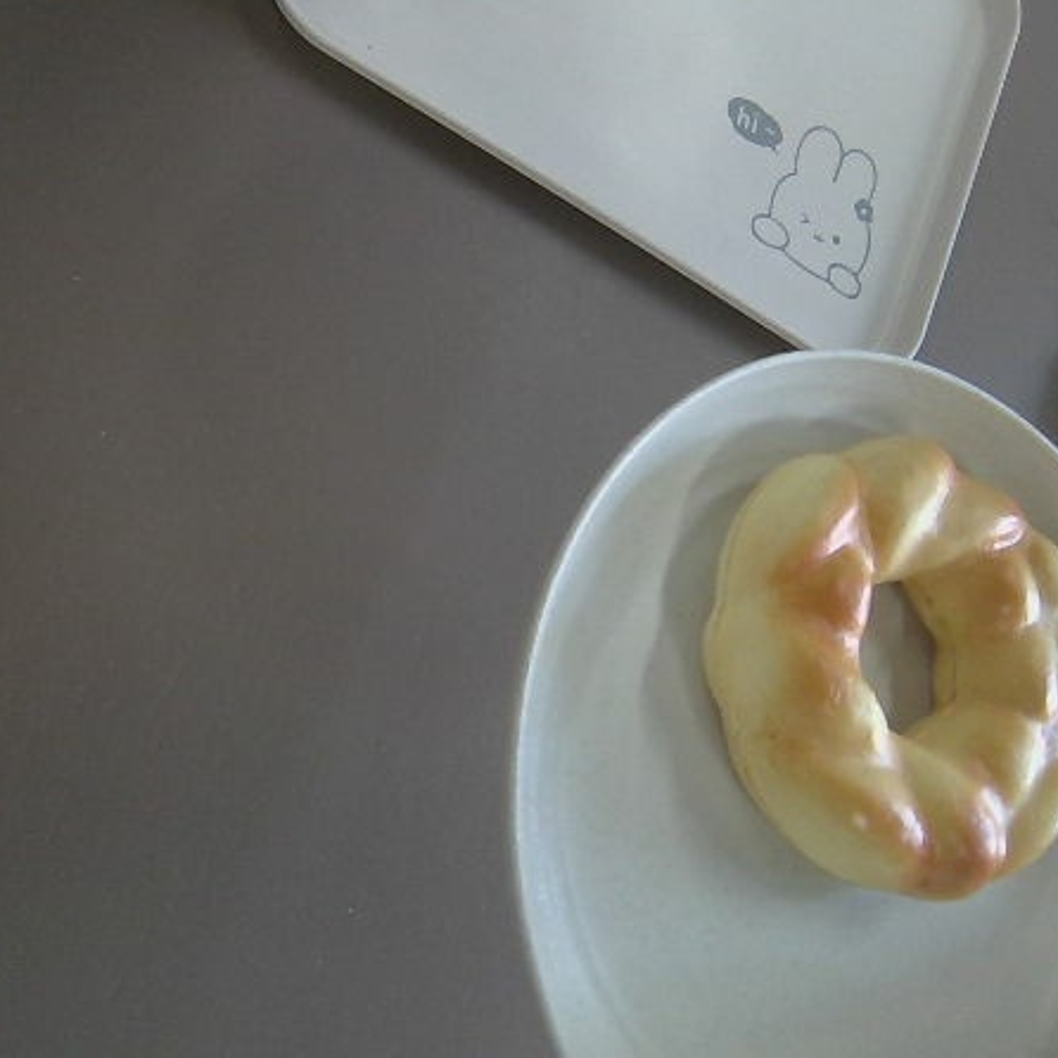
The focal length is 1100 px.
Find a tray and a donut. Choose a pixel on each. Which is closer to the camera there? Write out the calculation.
Tray: pixel (760, 96), depth ~ 45.1 cm
Donut: pixel (933, 810), depth ~ 17.0 cm
Comparison: 17.0 < 45.1
Closer: donut
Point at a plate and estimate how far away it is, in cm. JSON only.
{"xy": [686, 933], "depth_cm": 16.4}
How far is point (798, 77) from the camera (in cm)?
46.0
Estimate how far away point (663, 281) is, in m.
0.429
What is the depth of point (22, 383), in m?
0.337
